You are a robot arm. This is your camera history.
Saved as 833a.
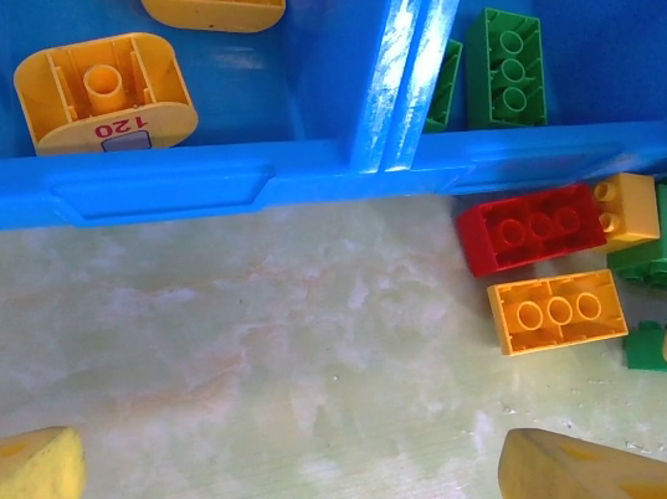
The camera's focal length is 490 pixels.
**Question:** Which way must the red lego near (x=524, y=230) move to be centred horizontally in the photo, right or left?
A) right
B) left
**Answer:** B

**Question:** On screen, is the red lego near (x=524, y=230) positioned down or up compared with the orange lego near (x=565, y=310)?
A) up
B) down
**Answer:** A

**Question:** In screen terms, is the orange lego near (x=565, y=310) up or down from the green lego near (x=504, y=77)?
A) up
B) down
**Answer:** B

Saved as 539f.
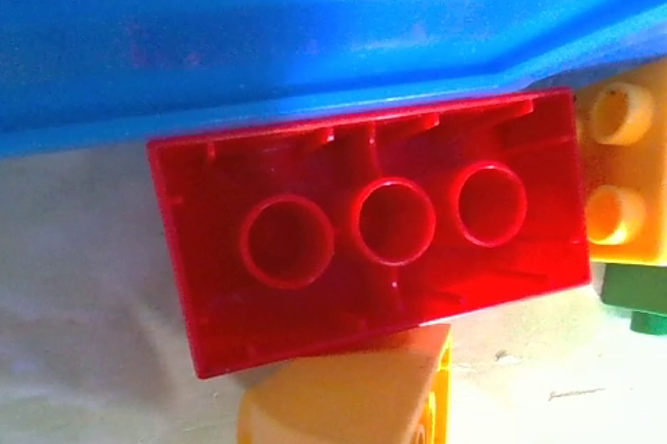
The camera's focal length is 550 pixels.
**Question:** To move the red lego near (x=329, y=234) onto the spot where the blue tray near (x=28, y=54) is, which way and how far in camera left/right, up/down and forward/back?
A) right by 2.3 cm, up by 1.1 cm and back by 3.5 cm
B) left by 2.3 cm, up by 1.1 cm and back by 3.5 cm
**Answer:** B

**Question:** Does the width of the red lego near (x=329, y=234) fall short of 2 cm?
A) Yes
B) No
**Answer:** B

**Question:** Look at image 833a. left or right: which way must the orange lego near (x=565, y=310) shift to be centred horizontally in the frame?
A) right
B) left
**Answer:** B

